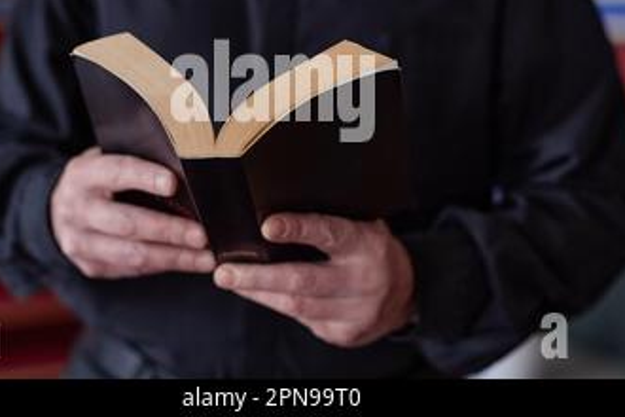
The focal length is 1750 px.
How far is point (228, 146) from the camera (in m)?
1.160
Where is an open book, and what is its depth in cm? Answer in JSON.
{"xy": [254, 139], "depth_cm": 115.9}
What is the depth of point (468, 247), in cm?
141.5
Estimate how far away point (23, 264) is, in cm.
153.9
